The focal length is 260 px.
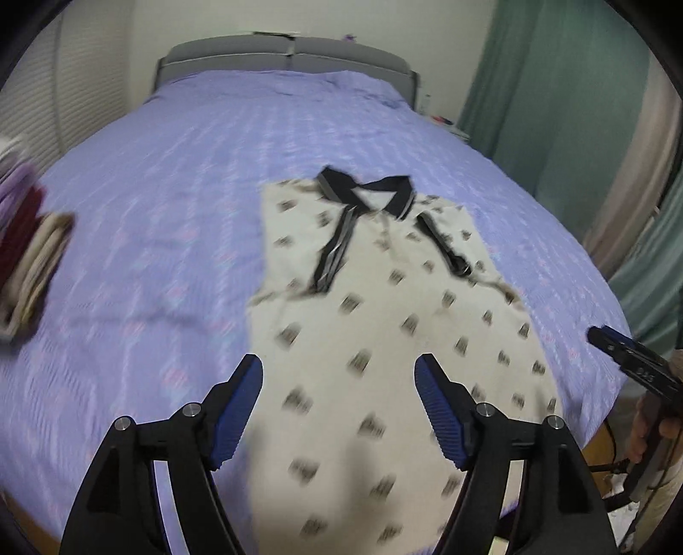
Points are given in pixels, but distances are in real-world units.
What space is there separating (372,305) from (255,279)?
11.8 cm

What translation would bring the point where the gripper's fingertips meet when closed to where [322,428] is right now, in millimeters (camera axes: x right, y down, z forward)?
(-11, 73, 51)

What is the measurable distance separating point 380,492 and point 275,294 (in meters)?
0.196

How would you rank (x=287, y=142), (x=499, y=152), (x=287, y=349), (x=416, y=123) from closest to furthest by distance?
1. (x=287, y=349)
2. (x=287, y=142)
3. (x=416, y=123)
4. (x=499, y=152)

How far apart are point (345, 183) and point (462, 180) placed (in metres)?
0.356

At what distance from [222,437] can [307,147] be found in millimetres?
502

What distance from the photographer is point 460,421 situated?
0.222ft

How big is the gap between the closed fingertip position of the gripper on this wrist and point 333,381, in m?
0.085

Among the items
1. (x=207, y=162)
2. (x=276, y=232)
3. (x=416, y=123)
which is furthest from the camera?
(x=416, y=123)

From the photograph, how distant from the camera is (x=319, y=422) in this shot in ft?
0.602

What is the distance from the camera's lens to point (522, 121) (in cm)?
116.2

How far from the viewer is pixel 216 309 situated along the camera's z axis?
22.1 cm

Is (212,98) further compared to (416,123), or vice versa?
(416,123)

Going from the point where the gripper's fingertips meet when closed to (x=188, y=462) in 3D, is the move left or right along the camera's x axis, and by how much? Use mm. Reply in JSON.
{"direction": "left", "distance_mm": 39}

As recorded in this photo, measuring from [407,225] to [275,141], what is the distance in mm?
315

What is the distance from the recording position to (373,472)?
0.168m

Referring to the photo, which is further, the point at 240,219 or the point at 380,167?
the point at 380,167

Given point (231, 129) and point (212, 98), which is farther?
point (212, 98)

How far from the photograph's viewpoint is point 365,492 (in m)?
0.158

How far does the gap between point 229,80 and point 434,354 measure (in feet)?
4.894

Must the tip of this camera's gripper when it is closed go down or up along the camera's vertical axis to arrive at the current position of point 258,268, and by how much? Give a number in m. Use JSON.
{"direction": "up", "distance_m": 0.055}

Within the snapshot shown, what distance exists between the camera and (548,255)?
16.74 inches

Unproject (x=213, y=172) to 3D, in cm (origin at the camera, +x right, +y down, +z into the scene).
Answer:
(-19.2, -18.0, 34.5)

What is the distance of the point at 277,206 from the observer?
0.306 meters

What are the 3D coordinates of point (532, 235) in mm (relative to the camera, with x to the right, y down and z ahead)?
(433, -117, 456)

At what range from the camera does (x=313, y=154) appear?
43.2 centimetres

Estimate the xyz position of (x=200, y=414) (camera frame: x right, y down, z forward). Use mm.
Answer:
(-44, 40, 68)
